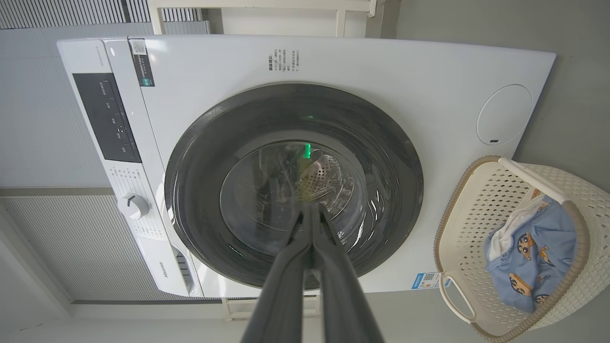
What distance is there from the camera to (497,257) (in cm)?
39.1

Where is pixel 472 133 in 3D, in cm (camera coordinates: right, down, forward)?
(28.9, -6.2, 40.2)

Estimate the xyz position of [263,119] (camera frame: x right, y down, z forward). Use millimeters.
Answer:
(-59, -73, 343)

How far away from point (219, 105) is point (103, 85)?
179 millimetres

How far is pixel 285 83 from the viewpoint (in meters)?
0.35

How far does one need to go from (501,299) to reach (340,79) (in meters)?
0.48

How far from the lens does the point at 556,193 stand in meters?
0.26

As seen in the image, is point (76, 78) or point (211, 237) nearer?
point (76, 78)

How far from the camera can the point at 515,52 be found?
1.124 feet

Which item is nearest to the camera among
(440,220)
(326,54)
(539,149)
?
(326,54)

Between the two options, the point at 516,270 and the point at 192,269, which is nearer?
the point at 516,270

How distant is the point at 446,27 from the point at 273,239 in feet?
2.37

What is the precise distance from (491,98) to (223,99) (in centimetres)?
42.5

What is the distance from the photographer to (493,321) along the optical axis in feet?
1.25

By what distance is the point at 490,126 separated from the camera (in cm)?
39.8

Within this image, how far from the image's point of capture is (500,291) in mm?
379

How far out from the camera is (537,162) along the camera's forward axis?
0.40m

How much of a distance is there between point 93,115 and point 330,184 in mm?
424

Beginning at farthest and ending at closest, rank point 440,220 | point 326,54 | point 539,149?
1. point 440,220
2. point 539,149
3. point 326,54

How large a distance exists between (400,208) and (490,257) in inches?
6.91

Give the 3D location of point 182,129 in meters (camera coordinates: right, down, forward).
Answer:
(-0.193, -0.064, 0.375)

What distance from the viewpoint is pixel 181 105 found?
0.36 m

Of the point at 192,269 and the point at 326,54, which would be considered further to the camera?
the point at 192,269
